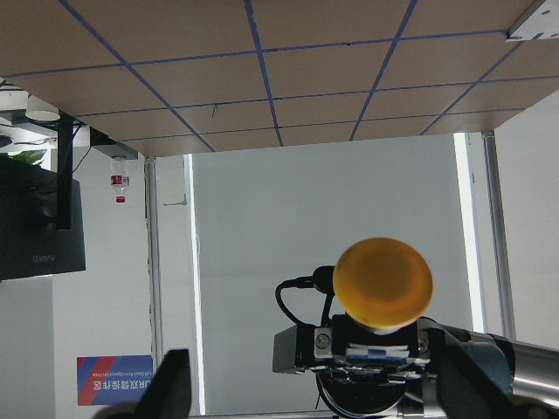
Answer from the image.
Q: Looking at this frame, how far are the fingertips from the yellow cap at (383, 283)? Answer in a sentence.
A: Distance from the claw tips to the yellow cap at (383, 283) is estimated at 1.6 inches.
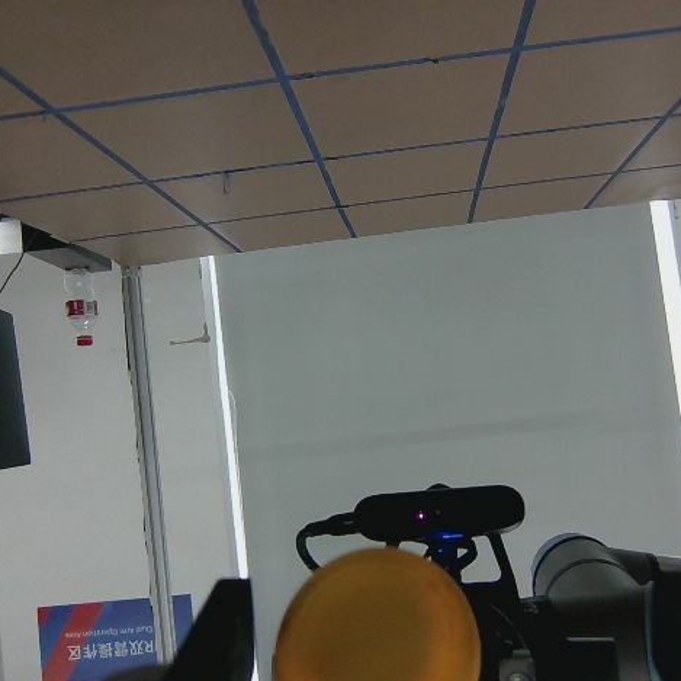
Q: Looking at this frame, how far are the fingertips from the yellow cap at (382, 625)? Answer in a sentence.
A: Distance from the claw tips to the yellow cap at (382, 625) is estimated at 1.4 inches.
